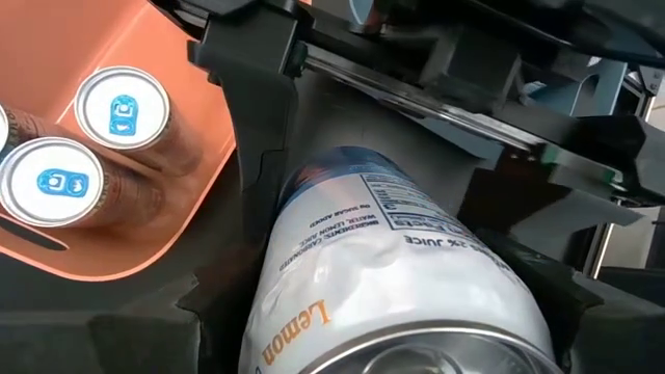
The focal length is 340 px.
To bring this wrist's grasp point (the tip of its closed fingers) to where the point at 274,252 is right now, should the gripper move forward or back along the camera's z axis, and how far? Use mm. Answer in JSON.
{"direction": "back", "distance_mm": 24}

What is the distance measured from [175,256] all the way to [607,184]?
335 millimetres

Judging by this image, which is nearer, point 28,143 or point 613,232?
point 28,143

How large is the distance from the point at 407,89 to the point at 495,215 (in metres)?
0.064

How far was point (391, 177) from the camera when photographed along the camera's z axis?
10.7 centimetres

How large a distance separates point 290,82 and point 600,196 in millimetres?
102

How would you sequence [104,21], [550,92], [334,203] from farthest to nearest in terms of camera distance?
[550,92] > [104,21] > [334,203]

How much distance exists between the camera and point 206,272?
75mm

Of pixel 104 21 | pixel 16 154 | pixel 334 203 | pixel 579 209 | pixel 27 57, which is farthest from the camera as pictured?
pixel 104 21

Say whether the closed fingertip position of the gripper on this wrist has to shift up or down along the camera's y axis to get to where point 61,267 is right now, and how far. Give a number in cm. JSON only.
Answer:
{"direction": "down", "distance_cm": 2.8}

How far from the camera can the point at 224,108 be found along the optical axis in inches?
13.76

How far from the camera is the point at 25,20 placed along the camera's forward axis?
0.791 feet

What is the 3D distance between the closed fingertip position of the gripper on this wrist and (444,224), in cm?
3.4

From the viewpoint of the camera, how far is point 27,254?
0.197 meters

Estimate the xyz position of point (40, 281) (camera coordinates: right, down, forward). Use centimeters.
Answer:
(-26.4, 8.3, 29.7)

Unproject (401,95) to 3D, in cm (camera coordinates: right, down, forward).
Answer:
(2.2, -3.2, 11.5)

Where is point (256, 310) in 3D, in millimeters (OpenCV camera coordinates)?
(-18, 26, 73)

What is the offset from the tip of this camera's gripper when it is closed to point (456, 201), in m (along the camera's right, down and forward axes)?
(0.134, -0.003, 0.299)

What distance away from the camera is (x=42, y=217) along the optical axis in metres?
0.187

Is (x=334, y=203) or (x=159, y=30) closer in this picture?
(x=334, y=203)

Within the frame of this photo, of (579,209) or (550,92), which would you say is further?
(550,92)

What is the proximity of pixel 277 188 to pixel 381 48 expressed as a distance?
0.177 feet

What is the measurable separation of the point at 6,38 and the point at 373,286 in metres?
0.324

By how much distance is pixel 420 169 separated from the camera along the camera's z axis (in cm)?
40.3

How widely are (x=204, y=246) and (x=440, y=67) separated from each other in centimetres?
30.5

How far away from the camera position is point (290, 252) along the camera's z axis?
7.8 cm

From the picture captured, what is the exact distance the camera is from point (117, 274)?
0.201 metres
